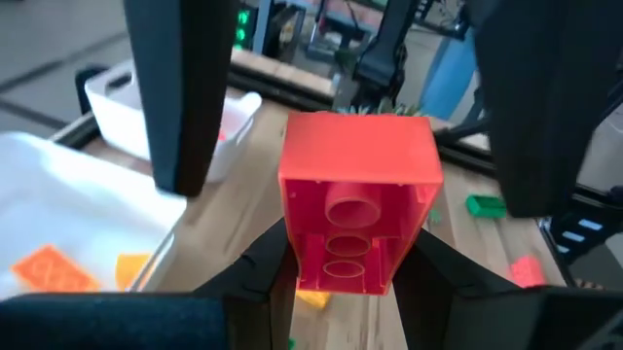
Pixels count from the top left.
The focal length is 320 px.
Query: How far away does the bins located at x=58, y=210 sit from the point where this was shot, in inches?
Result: Its depth is about 13 in.
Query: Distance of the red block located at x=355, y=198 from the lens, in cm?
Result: Roughly 7 cm.
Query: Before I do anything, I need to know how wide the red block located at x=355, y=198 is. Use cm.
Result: About 3 cm.
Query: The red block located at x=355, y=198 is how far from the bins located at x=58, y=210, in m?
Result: Looks like 0.40 m.
